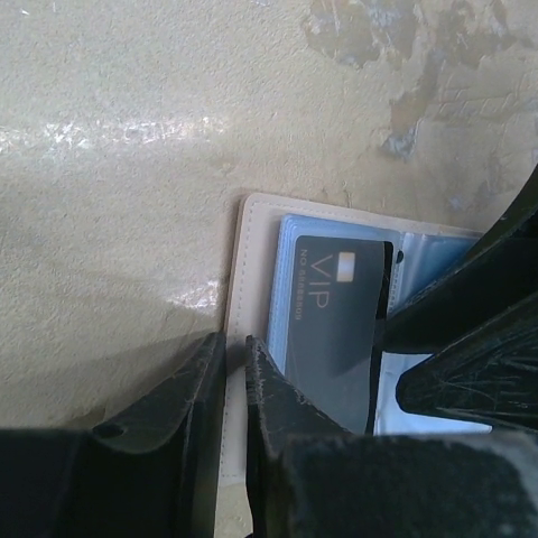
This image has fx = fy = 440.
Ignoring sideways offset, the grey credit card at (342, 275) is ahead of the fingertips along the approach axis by 1.2 inches.
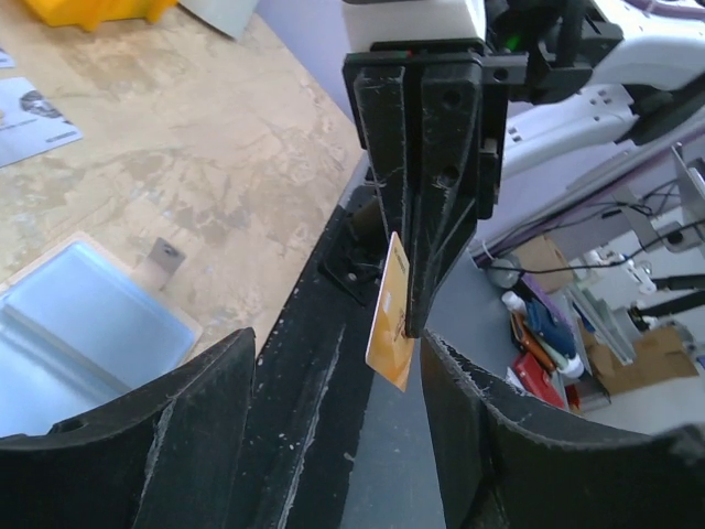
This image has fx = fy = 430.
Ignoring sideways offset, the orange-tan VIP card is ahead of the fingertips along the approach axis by 0.6 inches.
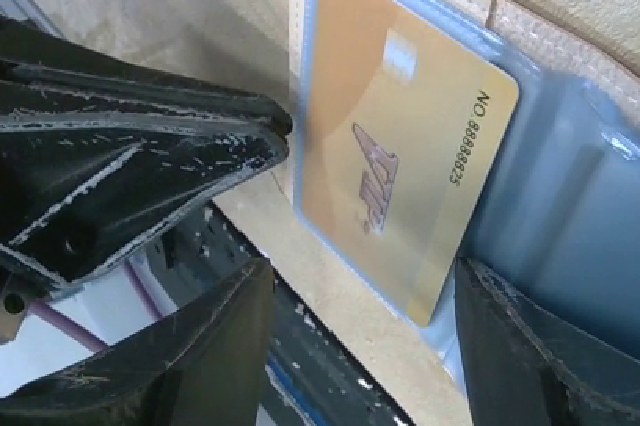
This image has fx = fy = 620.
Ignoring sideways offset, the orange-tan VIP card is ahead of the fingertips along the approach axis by 0.8 inches.
